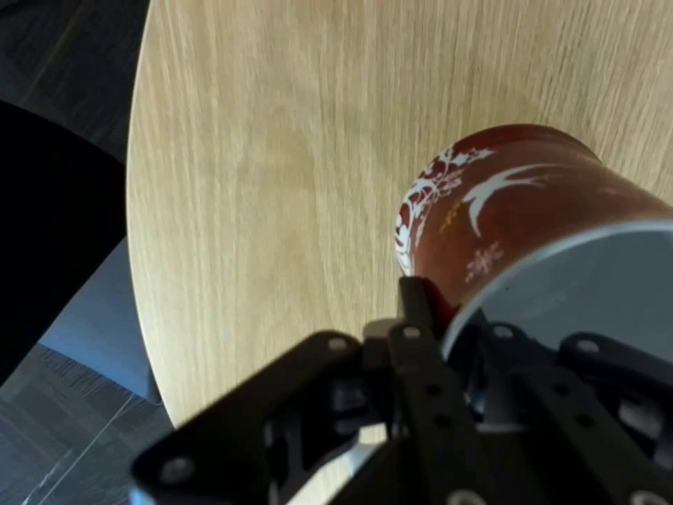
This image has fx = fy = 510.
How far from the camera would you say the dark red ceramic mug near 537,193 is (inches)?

~5.8 in

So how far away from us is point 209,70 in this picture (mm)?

~240 mm

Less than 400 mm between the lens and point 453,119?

yes

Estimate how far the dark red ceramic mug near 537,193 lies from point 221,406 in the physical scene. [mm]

~103 mm

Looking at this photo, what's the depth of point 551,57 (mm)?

~203 mm

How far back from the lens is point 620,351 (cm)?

~11.8 cm

